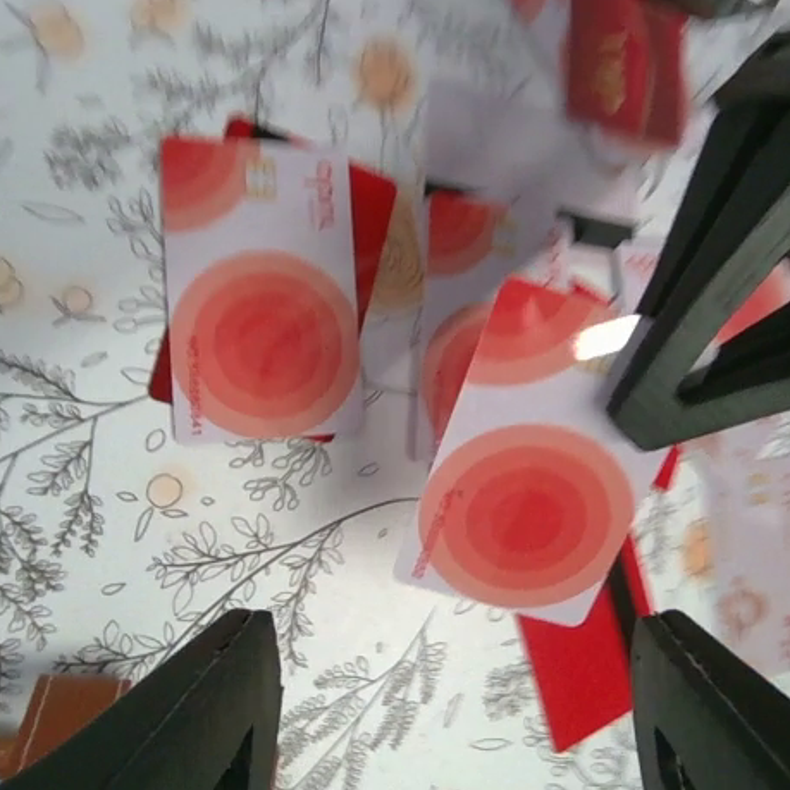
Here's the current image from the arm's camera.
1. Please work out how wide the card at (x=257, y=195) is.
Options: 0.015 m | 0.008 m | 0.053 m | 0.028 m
0.053 m
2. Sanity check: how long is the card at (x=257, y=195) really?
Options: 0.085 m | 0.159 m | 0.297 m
0.085 m
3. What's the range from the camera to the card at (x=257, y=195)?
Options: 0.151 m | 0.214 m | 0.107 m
0.214 m
